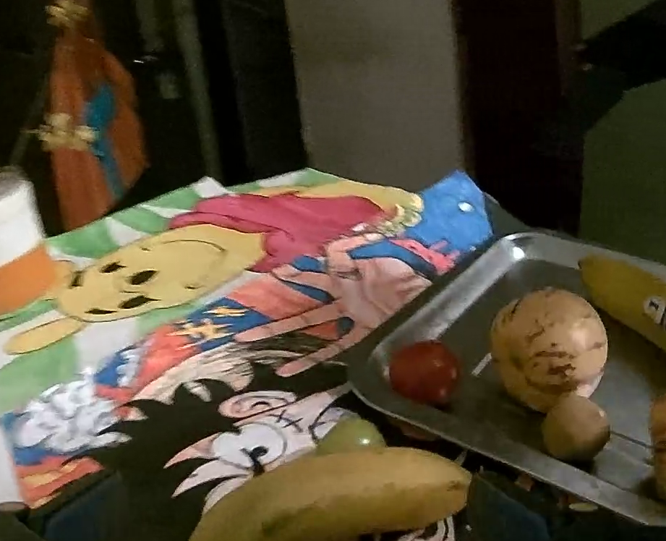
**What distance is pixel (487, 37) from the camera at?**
92.2 cm

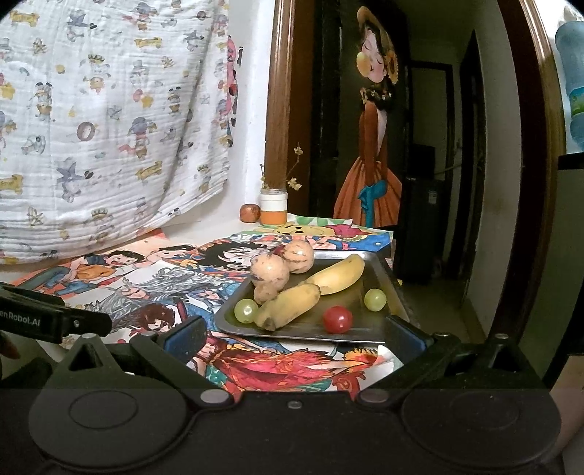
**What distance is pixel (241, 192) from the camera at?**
88.4 cm

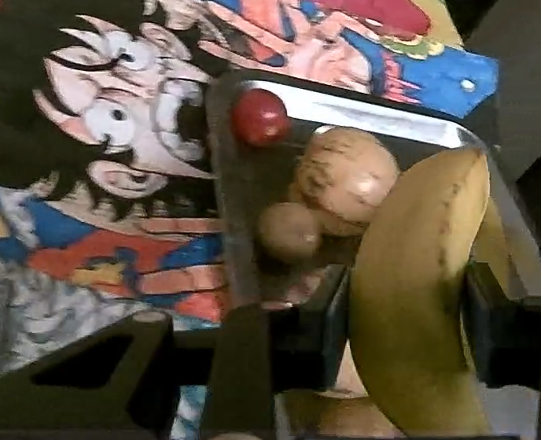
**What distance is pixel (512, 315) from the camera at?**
10.4 cm

